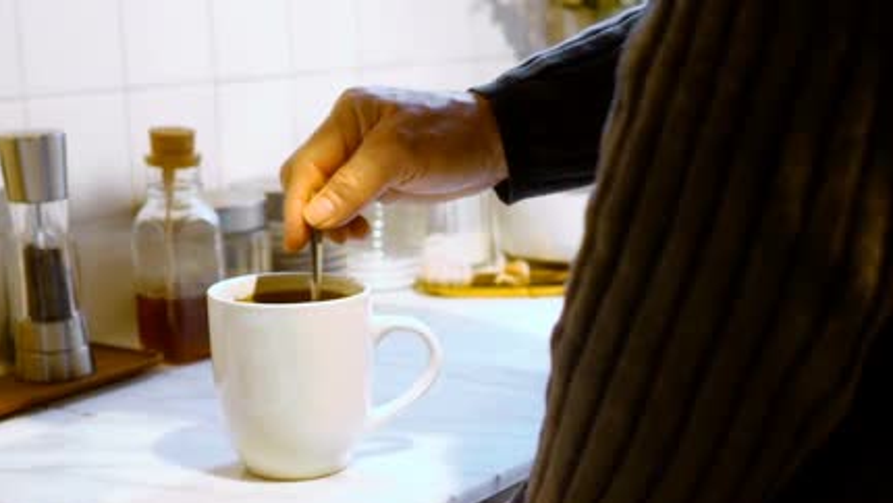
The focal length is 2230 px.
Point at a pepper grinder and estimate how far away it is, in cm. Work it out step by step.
Pixel: (42, 260)
Edge pixels: (30, 131), (55, 381)
Apparent span = sqrt((55 - 30)^2 + (381 - 131)^2) = 251 px
Real span: about 15.4 cm
Distance from the camera = focal length * real span / apparent span = 2230 * 15.4 / 251 = 136.8 cm
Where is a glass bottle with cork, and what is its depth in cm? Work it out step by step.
Pixel: (175, 250)
Edge pixels: (173, 127), (177, 362)
Apparent span = sqrt((177 - 173)^2 + (362 - 127)^2) = 235 px
Real span: about 15.4 cm
Distance from the camera = focal length * real span / apparent span = 2230 * 15.4 / 235 = 146.1 cm
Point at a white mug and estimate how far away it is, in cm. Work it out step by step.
Pixel: (302, 373)
Edge pixels: (208, 298), (374, 427)
Apparent span = sqrt((374 - 208)^2 + (427 - 298)^2) = 210 px
Real span: about 11.4 cm
Distance from the camera = focal length * real span / apparent span = 2230 * 11.4 / 210 = 121.1 cm
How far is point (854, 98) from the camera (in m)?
0.886
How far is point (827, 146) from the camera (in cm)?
89.3
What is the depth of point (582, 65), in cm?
127.3
